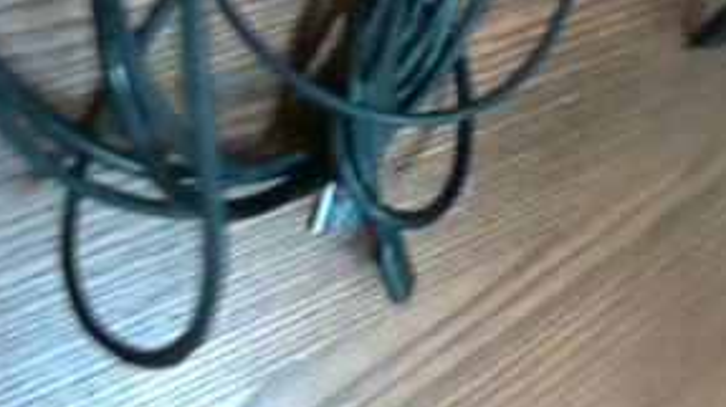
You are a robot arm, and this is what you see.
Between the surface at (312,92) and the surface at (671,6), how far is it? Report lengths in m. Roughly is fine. 0.15 m
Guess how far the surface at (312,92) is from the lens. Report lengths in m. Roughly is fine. 0.17 m
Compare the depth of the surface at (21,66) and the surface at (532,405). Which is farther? the surface at (532,405)
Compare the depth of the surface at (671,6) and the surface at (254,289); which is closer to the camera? the surface at (254,289)
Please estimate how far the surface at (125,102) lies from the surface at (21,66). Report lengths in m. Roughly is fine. 0.02 m
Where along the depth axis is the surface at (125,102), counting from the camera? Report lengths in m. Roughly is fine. 0.18 m
